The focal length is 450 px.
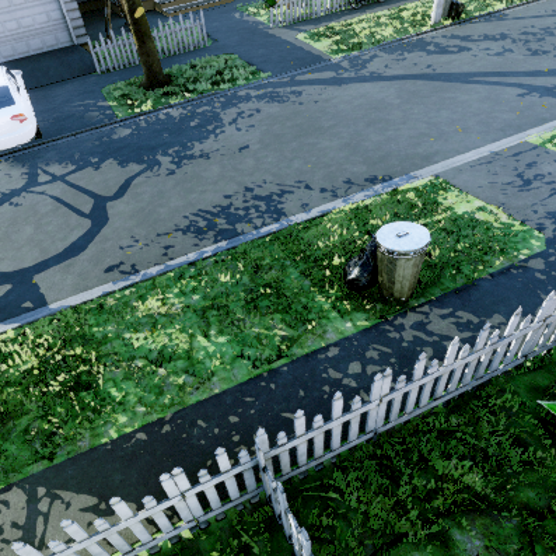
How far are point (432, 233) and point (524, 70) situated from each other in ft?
25.2

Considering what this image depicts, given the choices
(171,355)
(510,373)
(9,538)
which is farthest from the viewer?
(171,355)

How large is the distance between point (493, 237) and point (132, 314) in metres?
5.70

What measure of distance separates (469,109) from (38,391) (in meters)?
10.7

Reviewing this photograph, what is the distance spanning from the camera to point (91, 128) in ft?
40.6

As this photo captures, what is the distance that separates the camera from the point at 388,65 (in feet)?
45.4

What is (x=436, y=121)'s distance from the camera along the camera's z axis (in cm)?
1080

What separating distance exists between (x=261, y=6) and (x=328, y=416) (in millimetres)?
19367

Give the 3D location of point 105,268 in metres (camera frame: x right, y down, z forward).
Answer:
(-3.00, -0.15, 7.65)

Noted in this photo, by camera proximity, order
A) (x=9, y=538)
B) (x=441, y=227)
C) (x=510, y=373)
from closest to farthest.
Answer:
1. (x=9, y=538)
2. (x=510, y=373)
3. (x=441, y=227)

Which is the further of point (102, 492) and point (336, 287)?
point (336, 287)

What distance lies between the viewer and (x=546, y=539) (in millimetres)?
3857

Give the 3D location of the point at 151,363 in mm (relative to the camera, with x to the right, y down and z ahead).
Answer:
(-1695, 1157, 5804)

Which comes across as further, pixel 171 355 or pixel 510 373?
pixel 171 355

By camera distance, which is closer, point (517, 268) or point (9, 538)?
point (9, 538)

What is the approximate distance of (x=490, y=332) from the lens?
5799mm

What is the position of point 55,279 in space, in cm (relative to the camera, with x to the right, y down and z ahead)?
(-385, 4, 752)

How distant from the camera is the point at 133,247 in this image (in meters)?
8.05

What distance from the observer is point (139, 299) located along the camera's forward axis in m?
6.96

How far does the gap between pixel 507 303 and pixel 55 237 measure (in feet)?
25.5

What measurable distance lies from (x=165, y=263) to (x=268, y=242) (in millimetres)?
1785

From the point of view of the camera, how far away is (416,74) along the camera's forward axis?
513 inches

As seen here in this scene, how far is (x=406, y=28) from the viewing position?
16.0 m
